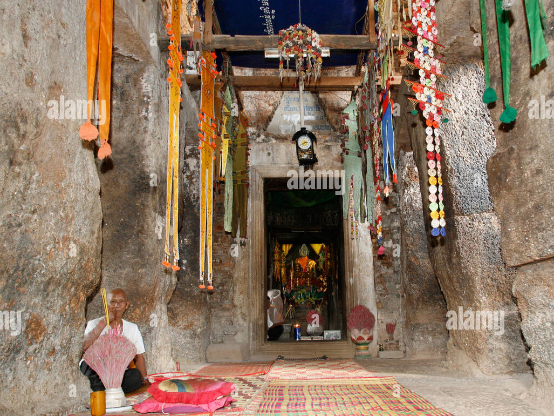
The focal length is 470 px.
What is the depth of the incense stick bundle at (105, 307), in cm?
321.3
